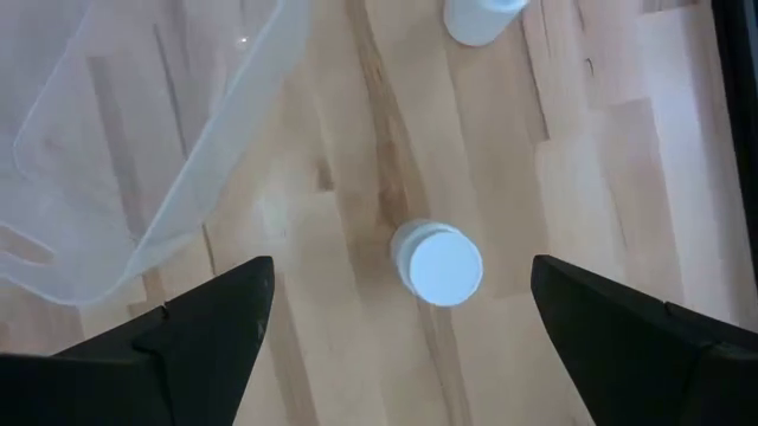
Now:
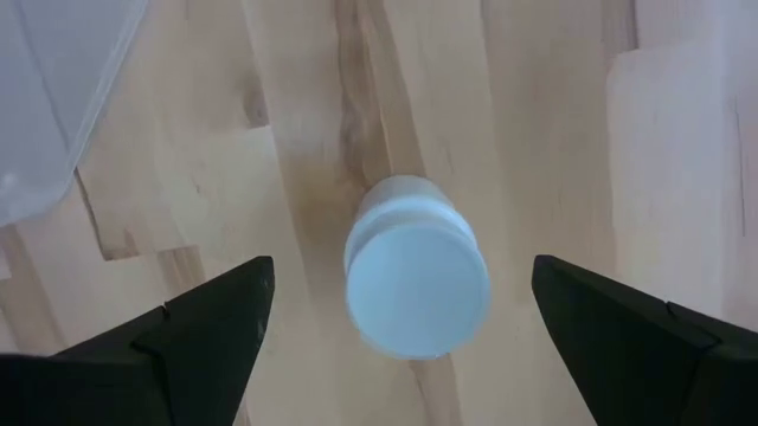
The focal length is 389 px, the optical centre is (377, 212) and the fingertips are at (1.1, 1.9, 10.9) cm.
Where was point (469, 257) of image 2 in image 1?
[473, 255]
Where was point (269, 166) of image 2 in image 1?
[332, 216]
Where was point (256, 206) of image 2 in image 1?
[323, 243]
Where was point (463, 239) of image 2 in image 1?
[470, 242]
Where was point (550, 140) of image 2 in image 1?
[505, 194]
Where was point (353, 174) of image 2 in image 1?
[387, 220]
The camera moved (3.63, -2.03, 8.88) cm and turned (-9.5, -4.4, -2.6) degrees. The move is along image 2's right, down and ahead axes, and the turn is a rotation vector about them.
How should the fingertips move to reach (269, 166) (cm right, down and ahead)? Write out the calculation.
Same point in image 1: (332, 216)
Lens distortion: small
Corrected for the turn = (332, 216) rotated by (9.5, 4.4, 2.6) degrees = (363, 150)
Parallax in x = 363 - 269 = 94 px
Pixels from centre = 363 - 377 = -14 px
Depth = (focal length * move right - pixels from centre * move ahead) / parallax = (389 * 3.63 - (-14) * 8.88) / 94 = (1412.07 - (-124.32)) / 94 = 1536.39 / 94 = 16.3 cm
Right of the camera = (x - centre x) * depth / focal length = (269 - 377) * 16.3 / 389 = -4.5 cm
Down from the camera = (y - centre y) * depth / focal length = (166 - 212) * 16.3 / 389 = -1.9 cm
From the fingertips = (right, down, depth) - fingertips = (-4.5, -1.9, 16.3) - (1.1, 1.9, 10.9) = (-5.6, -3.8, 5.4) cm
Between the fingers? no
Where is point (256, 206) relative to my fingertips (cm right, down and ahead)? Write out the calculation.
Same point in image 1: (323, 243)
Lens distortion: small
Corrected for the turn = (323, 243) rotated by (9.5, 4.4, 2.6) degrees = (353, 177)
Parallax in x = 353 - 256 = 97 px
Pixels from centre = 353 - 377 = -24 px
Depth = (focal length * move right - pixels from centre * move ahead) / parallax = (389 * 3.63 - (-24) * 8.88) / 97 = (1412.07 - (-213.12)) / 97 = 1625.19 / 97 = 16.8 cm
Right of the camera = (x - centre x) * depth / focal length = (256 - 377) * 16.8 / 389 = -5.2 cm
Down from the camera = (y - centre y) * depth / focal length = (206 - 212) * 16.8 / 389 = -0.3 cm
From the fingertips = (right, down, depth) - fingertips = (-5.2, -0.3, 16.8) - (1.1, 1.9, 10.9) = (-6.3, -2.2, 5.9) cm
Between the fingers? no
